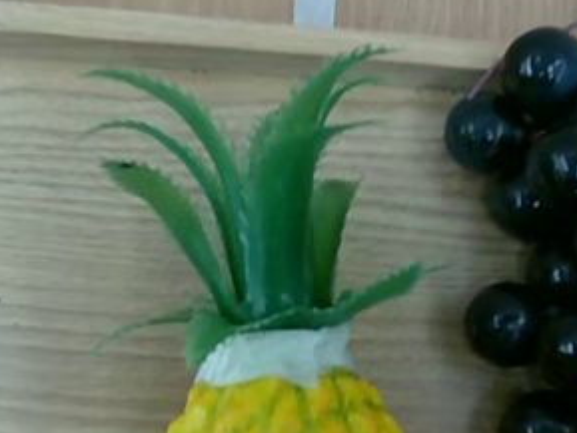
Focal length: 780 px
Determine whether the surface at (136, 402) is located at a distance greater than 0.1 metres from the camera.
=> yes
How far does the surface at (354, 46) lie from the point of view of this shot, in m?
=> The surface at (354, 46) sits about 0.205 metres away.
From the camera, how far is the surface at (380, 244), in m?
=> I'd estimate 0.206 metres.
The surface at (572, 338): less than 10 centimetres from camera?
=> no
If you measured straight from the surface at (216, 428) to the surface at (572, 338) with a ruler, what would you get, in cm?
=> Just about 7.9 centimetres.
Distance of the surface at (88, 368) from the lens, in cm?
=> 19.9 centimetres.
